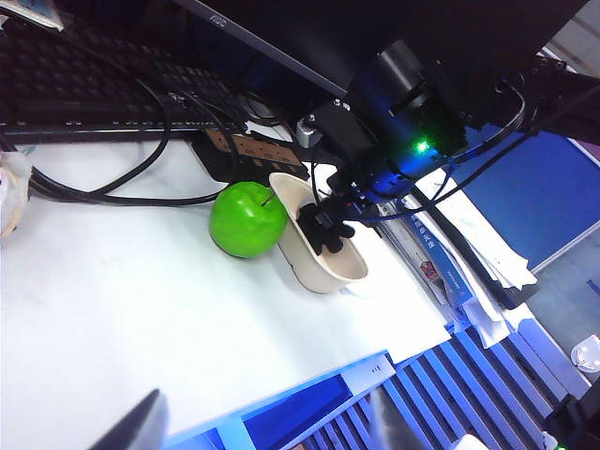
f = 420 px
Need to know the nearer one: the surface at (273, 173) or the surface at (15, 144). surface at (15, 144)
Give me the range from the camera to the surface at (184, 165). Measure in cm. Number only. 52.7
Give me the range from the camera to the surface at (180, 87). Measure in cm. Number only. 55.6
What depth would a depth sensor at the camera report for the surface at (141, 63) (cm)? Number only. 52.9
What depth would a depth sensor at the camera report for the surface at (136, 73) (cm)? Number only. 49.6
